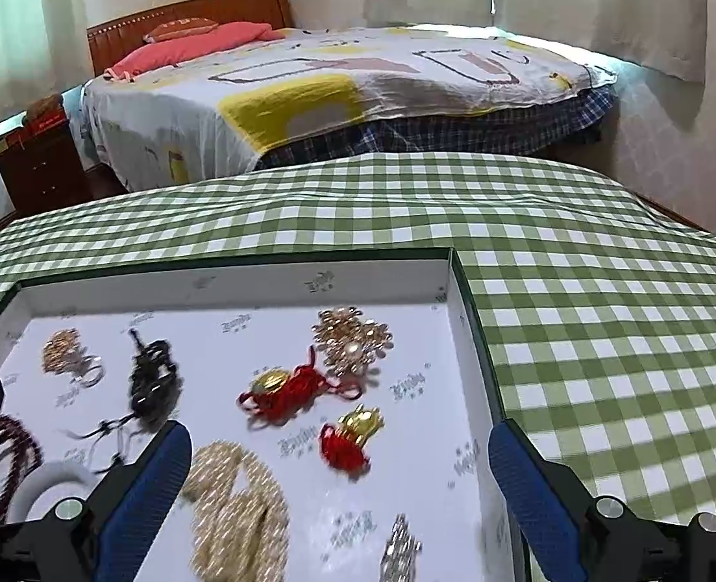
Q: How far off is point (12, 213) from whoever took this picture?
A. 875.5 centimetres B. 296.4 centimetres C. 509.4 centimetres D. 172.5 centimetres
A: D
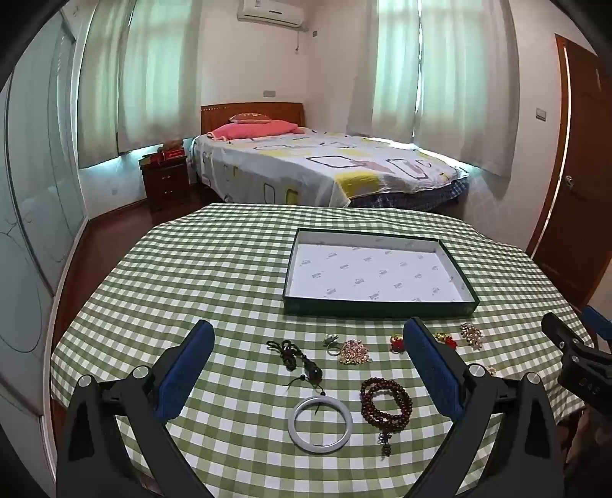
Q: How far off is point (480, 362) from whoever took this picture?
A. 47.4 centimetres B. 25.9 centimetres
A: B
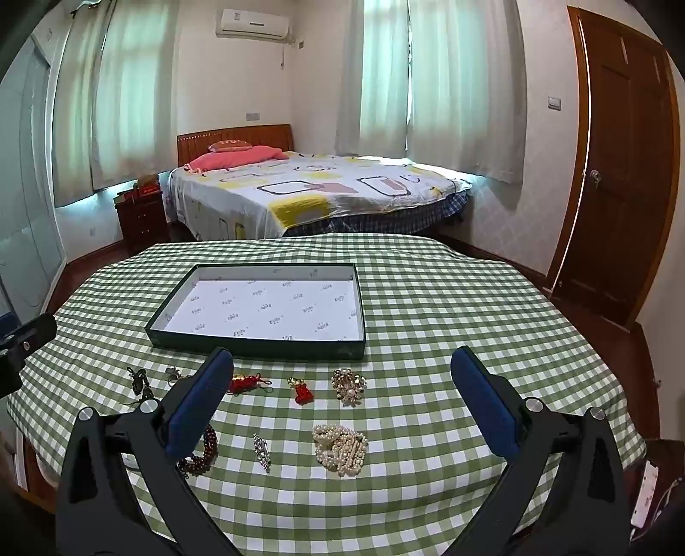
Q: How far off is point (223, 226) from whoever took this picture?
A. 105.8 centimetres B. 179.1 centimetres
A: A
